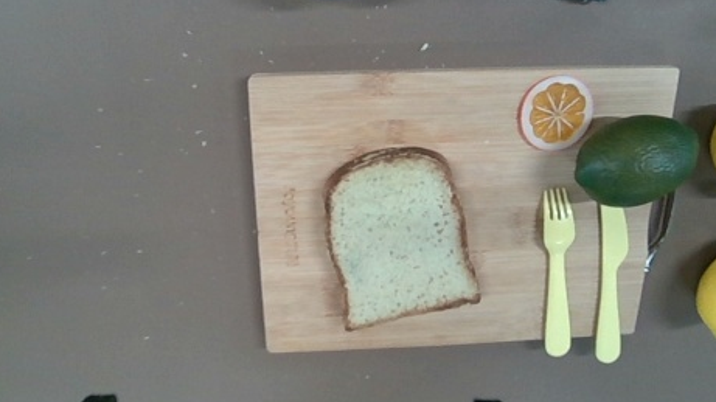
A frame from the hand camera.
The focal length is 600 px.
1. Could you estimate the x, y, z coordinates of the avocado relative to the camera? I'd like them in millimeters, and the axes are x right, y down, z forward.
[208, -26, 417]
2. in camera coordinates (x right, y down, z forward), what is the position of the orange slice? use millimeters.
[164, -67, 455]
